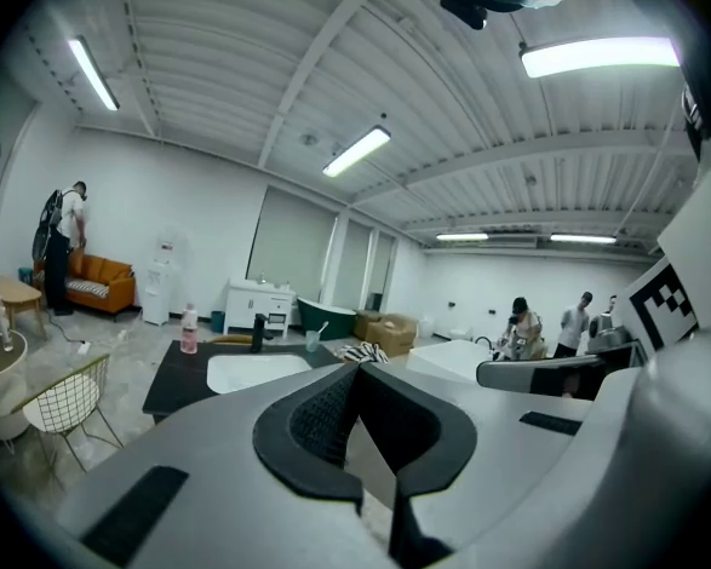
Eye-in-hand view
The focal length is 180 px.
the point at column 403, row 242 to the point at column 231, row 176 depth separation:
2.4 m
more distant of the point at column 494, row 196 / the point at column 419, row 251:
the point at column 419, row 251
the point at column 411, row 274-the point at column 371, row 137 closer to camera:
the point at column 371, row 137
the point at column 241, row 191 camera range:
2.5 m
the point at column 494, row 196 / the point at column 231, row 176 distance:
4.3 m
the point at column 411, row 274–the point at column 241, row 191 distance:
4.5 m
